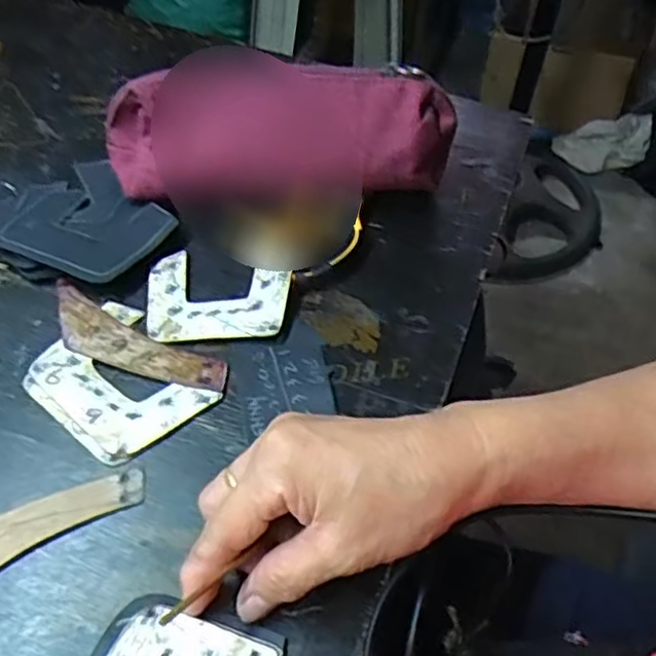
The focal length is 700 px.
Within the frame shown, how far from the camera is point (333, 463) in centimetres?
27.0

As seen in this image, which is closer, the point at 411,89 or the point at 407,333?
the point at 407,333

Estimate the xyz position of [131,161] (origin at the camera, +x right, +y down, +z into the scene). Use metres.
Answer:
(-0.130, -0.110, 0.460)

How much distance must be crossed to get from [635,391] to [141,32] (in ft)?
1.738

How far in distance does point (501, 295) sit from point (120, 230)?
3.729 feet

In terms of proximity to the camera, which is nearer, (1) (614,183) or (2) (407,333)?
(2) (407,333)

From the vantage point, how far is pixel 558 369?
4.483 feet

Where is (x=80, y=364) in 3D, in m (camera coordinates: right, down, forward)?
(-0.138, 0.020, 0.388)

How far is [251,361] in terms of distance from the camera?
1.294 ft

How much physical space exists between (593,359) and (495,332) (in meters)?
0.213

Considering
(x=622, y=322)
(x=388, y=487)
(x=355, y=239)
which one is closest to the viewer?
(x=388, y=487)

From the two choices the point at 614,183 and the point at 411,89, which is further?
the point at 614,183

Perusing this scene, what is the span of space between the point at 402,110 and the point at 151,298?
204 mm

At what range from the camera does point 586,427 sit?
0.295 metres

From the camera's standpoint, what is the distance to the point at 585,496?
1.001 feet

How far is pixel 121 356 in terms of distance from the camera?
15.42 inches

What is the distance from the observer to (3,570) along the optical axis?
317 mm

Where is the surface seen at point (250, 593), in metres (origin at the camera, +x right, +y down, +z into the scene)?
(-0.033, 0.113, 0.297)

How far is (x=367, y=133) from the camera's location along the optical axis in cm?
45.6

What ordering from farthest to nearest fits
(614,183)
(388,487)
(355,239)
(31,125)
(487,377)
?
(614,183) → (487,377) → (31,125) → (355,239) → (388,487)

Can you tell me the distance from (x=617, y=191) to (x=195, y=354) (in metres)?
1.503

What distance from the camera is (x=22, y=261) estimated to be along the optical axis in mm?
422

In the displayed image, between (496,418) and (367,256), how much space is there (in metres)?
0.188
